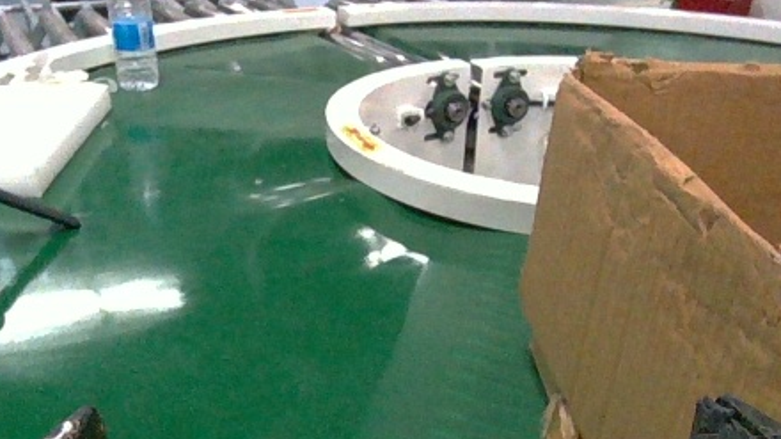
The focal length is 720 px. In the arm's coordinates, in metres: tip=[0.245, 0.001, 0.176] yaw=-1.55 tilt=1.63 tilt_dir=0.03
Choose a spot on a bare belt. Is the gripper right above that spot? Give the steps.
Bare belt: at (256, 391)
Spot straight below the gripper: below the image
Error right in the image ≈ -0.066 m
Error up in the image ≈ 0.297 m
Image right, in the arm's axes = (cos(yaw), sin(yaw)) = (cos(-1.55), sin(-1.55)) = (0.021, -1.000)
Image up, in the arm's axes = (-sin(yaw), cos(yaw)) = (1.000, 0.021)
Move = error right × image right + error up × image up = -0.066 × (0.021, -1.000) + 0.297 × (1.000, 0.021) = (0.296, 0.072) m
Goal = tip + move = (0.245, 0.001) + (0.296, 0.072) = (0.541, 0.073) m
Distance to move = √(0.296² + 0.072²) = 0.305 m
Lined up (within 0.02 m)? 0.305 ≥ 0.02, so no
